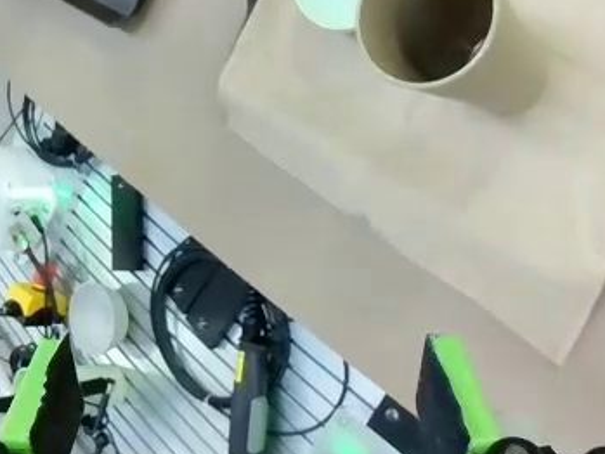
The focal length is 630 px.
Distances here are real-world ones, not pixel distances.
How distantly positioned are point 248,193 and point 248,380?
25.1 centimetres

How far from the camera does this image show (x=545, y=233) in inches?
17.26

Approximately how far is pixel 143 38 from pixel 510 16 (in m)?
0.499

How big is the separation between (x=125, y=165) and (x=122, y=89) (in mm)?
95

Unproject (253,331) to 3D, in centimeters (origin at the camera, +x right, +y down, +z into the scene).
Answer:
(-5.7, 12.6, 74.6)

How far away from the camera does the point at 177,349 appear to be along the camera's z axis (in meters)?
0.867

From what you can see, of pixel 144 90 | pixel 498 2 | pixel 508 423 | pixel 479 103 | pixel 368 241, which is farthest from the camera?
pixel 144 90

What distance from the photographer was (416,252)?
0.511 m

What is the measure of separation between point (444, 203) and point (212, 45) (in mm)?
309

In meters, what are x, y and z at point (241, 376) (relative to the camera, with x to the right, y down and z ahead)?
(-0.071, 0.181, 0.741)

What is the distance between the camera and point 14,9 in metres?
0.889

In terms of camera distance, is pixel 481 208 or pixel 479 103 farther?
pixel 481 208

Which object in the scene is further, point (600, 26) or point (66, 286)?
point (66, 286)

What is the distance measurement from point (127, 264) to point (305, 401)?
0.350 m

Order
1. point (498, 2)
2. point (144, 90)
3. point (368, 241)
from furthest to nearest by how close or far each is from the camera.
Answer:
point (144, 90) > point (368, 241) > point (498, 2)

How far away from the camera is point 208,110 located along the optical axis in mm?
644

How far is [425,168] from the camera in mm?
496

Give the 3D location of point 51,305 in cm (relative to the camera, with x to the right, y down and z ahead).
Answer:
(-41.5, 13.7, 98.6)

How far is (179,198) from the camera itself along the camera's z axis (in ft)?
2.193

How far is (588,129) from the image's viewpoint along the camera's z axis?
0.420 meters

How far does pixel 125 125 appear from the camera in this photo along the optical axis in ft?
2.361

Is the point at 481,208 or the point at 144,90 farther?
the point at 144,90

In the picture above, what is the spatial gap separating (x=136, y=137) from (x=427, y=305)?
396 millimetres
